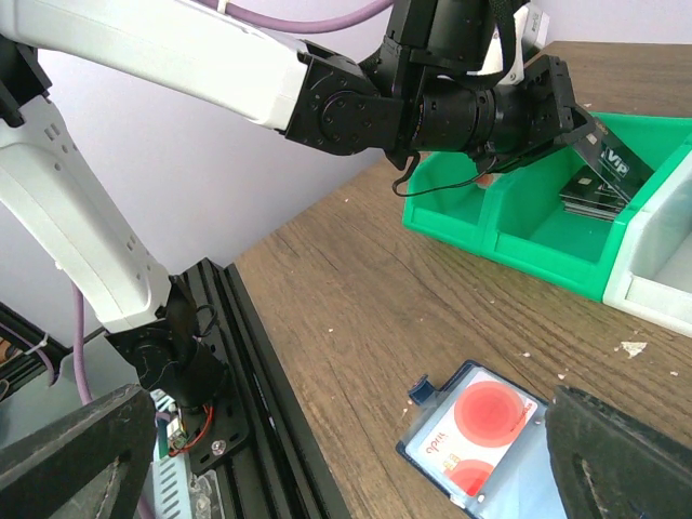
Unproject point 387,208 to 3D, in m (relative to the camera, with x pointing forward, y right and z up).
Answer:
(0.613, 0.063, 0.074)

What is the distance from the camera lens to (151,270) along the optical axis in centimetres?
39.1

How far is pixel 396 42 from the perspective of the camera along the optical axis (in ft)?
0.85

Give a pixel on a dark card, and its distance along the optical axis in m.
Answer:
(611, 164), 0.383 m

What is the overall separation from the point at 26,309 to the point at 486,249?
69.2 cm

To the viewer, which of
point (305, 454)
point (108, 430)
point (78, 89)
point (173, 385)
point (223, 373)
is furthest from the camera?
point (78, 89)

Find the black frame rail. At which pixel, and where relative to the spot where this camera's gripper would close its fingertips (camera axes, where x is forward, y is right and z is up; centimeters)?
(260,380), offset (38.4, -9.7, -10.3)

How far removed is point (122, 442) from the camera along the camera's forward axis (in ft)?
0.27

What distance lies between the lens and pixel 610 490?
2.95 inches

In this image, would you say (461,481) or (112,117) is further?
(112,117)

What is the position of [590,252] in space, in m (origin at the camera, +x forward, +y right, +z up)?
(0.404, 0.238, 0.007)

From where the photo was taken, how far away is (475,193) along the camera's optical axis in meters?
0.55

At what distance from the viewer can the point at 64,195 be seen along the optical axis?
1.025 feet

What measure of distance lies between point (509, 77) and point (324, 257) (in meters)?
0.34

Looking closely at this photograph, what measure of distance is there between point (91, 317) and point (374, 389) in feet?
1.81

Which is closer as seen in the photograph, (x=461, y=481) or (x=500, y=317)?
(x=461, y=481)

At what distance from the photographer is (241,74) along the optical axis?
0.26 m

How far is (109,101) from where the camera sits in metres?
0.58

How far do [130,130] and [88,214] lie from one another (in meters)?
0.34
